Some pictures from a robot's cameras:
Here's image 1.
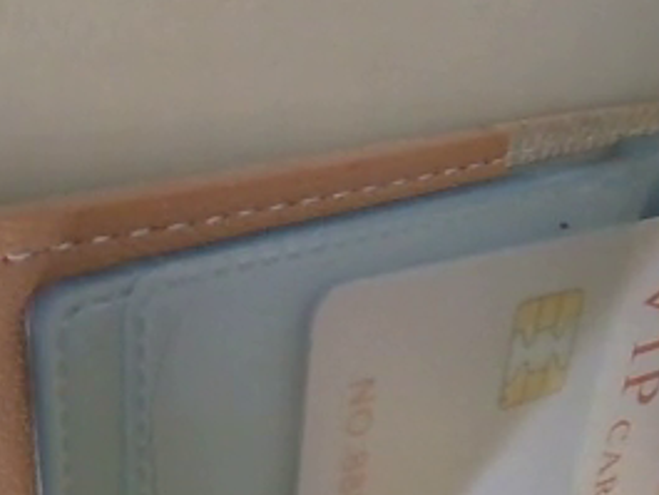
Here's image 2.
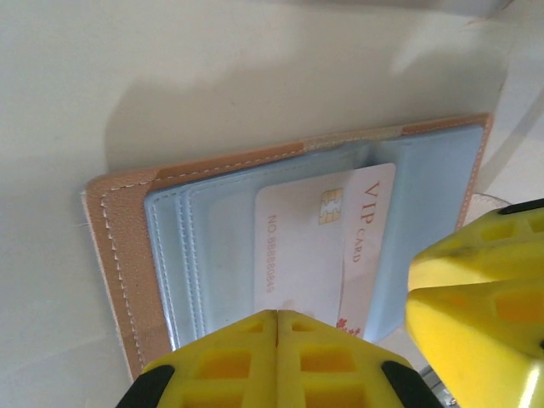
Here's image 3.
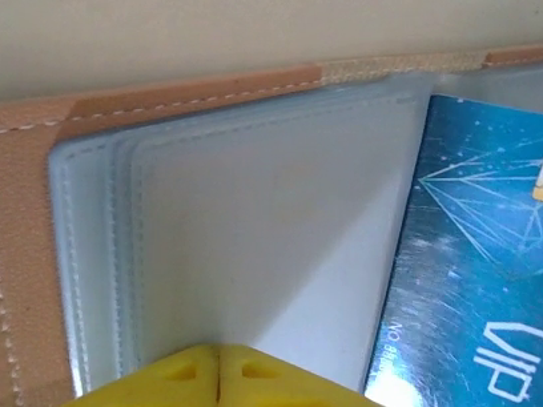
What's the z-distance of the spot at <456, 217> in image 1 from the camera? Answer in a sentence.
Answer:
The camera sees the spot at <456, 217> in image 1 at a depth of 8.5 centimeters.
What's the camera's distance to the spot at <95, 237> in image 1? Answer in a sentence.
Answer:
Relative to the camera, the spot at <95, 237> in image 1 sits at a depth of 6.8 centimeters.
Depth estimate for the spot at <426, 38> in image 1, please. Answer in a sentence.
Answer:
The spot at <426, 38> in image 1 is at a depth of 8.4 centimeters.
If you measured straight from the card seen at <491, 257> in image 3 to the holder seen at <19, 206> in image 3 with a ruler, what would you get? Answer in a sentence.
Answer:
The estimated distance from the holder seen at <19, 206> in image 3 to the card seen at <491, 257> in image 3 is 8.9 centimeters.
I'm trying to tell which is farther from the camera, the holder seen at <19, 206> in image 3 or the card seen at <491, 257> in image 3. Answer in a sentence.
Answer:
From the camera's viewpoint, the farther of the holder seen at <19, 206> in image 3 and the card seen at <491, 257> in image 3 is the card.
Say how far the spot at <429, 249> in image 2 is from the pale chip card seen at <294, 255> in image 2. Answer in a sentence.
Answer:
The segment joining the spot at <429, 249> in image 2 and the pale chip card seen at <294, 255> in image 2 has a length of 4.6 centimeters.
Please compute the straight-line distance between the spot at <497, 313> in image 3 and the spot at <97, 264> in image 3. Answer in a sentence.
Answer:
A straight line from the spot at <497, 313> in image 3 to the spot at <97, 264> in image 3 would be 8.1 centimeters long.
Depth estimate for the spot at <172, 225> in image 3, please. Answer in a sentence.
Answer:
In camera coordinates, the spot at <172, 225> in image 3 has a depth of 7.6 centimeters.
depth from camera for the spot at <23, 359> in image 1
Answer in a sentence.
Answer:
Along the camera's viewing axis, the spot at <23, 359> in image 1 is 6.6 centimeters out.
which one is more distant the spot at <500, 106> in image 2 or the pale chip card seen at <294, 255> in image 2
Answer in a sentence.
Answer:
Of the pair the spot at <500, 106> in image 2 and the pale chip card seen at <294, 255> in image 2, the one farther out is the spot at <500, 106> in image 2.
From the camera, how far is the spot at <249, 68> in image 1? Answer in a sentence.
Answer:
The spot at <249, 68> in image 1 sits 7.5 centimeters from the camera.
